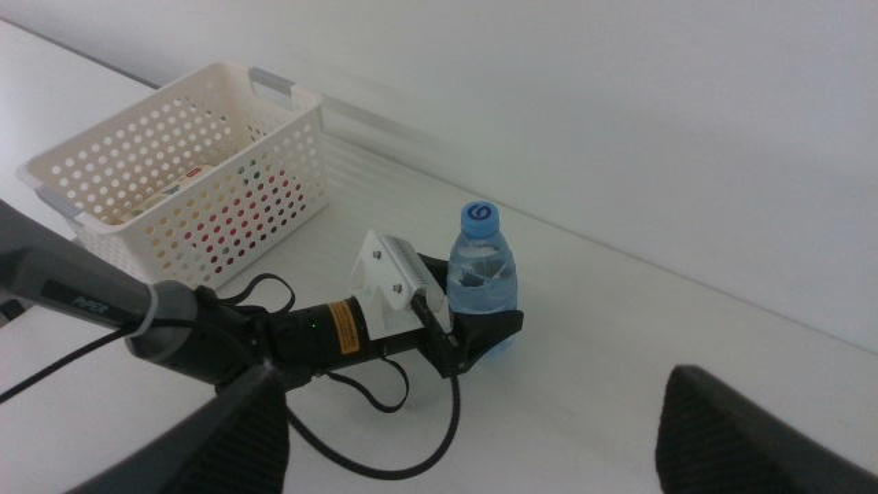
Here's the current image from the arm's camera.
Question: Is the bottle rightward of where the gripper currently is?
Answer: yes

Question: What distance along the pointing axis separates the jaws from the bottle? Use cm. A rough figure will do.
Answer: 38

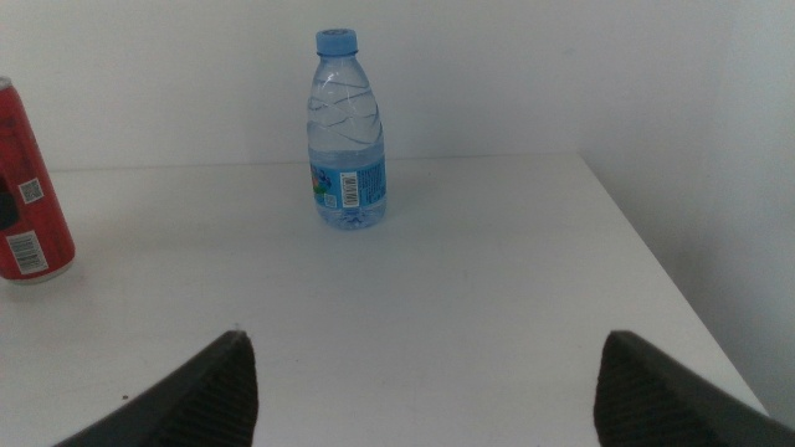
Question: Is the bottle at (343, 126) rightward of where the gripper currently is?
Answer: no

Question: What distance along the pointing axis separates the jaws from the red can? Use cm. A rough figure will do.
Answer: 30

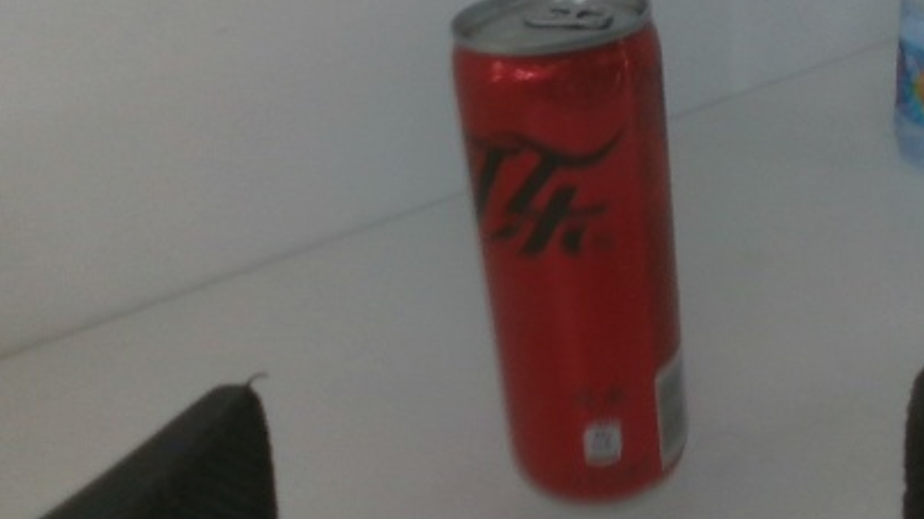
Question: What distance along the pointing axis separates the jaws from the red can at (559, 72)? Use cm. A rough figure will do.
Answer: 13

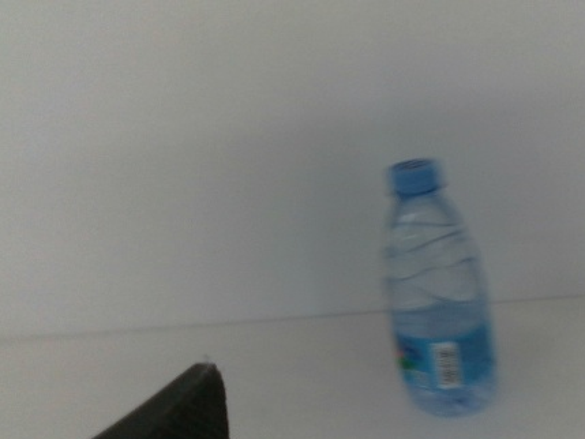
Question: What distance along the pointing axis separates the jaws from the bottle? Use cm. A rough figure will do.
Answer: 25

